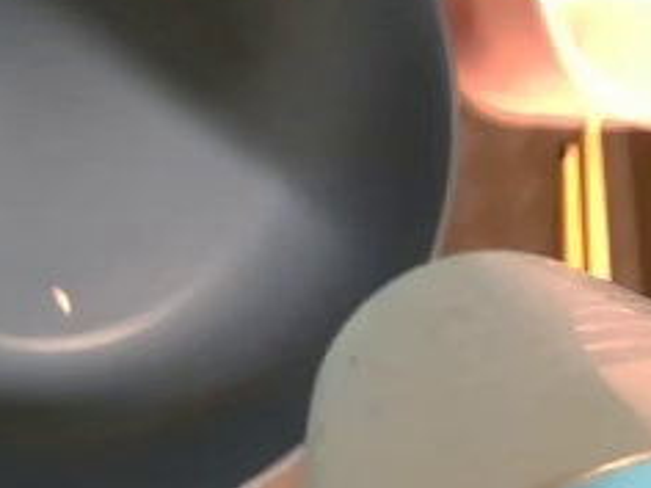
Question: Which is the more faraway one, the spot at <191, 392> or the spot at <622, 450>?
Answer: the spot at <191, 392>

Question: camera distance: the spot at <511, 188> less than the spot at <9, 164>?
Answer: no

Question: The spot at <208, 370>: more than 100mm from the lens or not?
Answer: yes

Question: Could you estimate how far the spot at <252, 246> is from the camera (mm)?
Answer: 258mm

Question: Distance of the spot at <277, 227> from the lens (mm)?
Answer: 258mm

